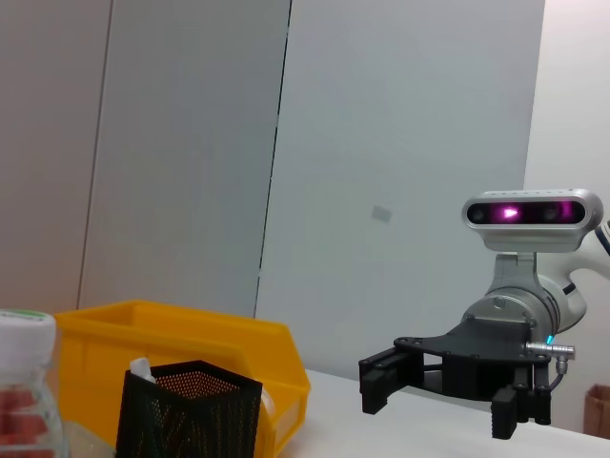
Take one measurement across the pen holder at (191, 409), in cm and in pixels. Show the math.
Physical size ≈ 9.7 cm
Opposite edges: (120, 409), (259, 409)
Size in pixels = 259 - 120 = 139 px
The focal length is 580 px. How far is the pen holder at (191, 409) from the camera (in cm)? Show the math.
Depth = focal length · physical size / size in pixels = 580 · 9.7 / 139 = 40.5 cm
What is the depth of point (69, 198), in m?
0.594
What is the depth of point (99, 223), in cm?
63.6
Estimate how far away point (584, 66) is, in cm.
236.1
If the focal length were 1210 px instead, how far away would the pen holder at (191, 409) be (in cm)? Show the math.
Depth = focal length · physical size / size in pixels = 1210 · 9.7 / 139 = 84.4 cm
